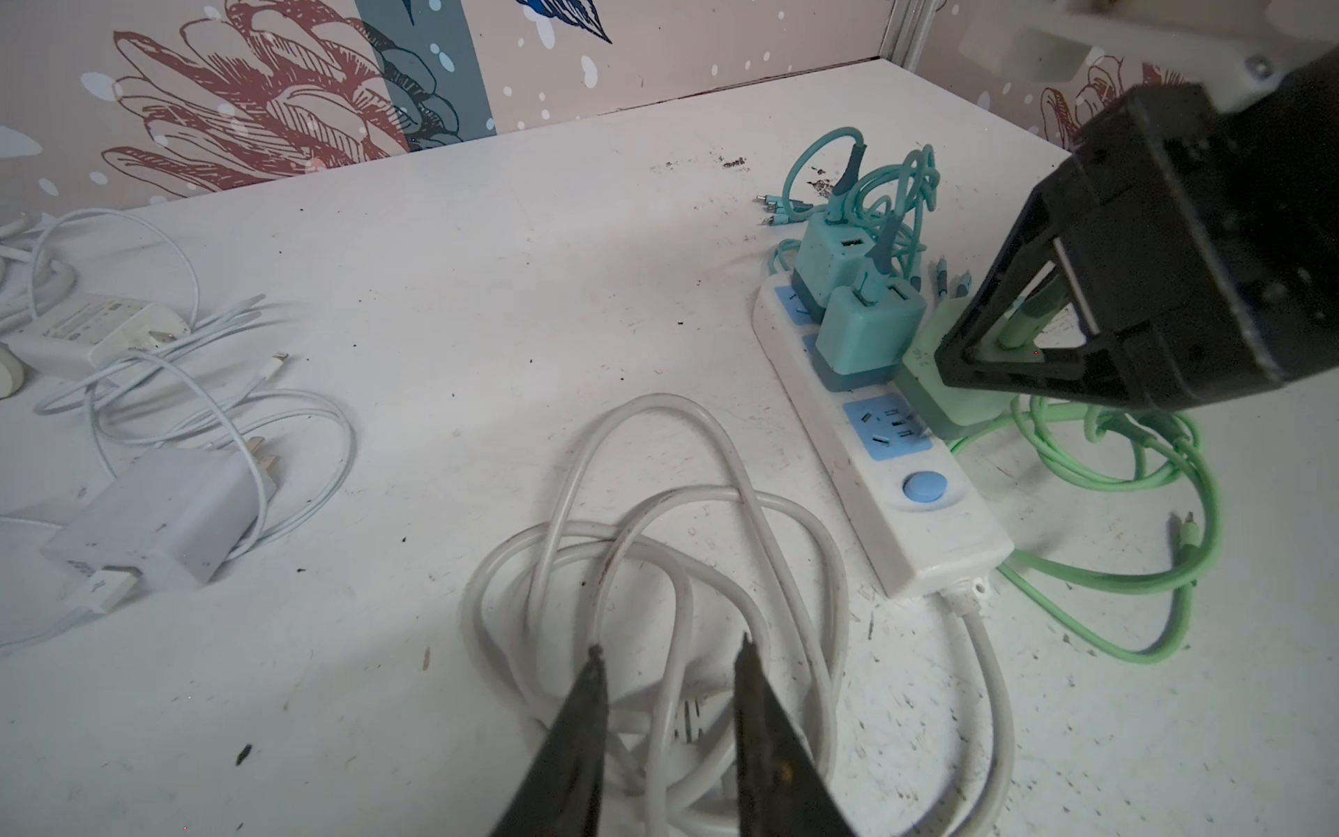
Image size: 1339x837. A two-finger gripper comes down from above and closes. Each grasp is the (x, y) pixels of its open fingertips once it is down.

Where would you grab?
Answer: [[540, 492], [603, 503]]

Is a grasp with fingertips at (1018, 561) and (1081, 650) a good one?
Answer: No

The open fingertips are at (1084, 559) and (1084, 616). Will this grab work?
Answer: Yes

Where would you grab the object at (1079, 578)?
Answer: [[1059, 616], [1122, 557]]

